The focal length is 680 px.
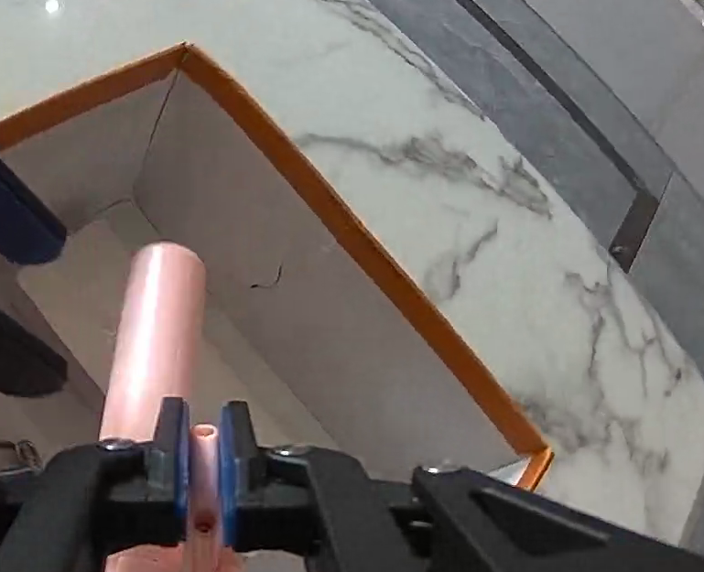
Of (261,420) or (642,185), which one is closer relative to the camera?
(261,420)

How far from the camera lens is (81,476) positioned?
0.283 ft

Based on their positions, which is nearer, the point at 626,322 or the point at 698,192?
the point at 626,322

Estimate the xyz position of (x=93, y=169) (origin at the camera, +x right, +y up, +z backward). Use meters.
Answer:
(-0.109, 0.050, -0.275)

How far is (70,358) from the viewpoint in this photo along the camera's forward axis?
292 mm

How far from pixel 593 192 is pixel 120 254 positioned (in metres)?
1.190

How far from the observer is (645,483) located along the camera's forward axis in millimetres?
448

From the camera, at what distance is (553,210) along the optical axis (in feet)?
1.713

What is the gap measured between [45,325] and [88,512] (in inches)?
9.50

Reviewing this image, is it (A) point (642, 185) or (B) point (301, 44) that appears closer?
(B) point (301, 44)

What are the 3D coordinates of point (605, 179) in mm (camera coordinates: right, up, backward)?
(547, 214, -1381)

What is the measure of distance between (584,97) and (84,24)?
1.356m

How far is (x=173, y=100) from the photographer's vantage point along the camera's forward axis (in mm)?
273

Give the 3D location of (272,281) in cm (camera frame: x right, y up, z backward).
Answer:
(-3.5, 0.2, -30.3)

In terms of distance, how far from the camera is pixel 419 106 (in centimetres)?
49.8

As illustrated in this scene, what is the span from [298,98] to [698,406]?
0.404 m

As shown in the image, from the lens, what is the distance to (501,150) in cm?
52.2

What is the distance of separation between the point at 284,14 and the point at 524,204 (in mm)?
227

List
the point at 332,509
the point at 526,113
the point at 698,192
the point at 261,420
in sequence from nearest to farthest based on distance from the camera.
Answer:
1. the point at 332,509
2. the point at 261,420
3. the point at 526,113
4. the point at 698,192

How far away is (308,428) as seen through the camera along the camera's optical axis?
0.335 metres

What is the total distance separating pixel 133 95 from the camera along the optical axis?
25.0cm

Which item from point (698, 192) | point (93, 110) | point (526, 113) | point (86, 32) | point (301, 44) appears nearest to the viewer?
point (93, 110)

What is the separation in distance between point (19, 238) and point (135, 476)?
3.75 inches
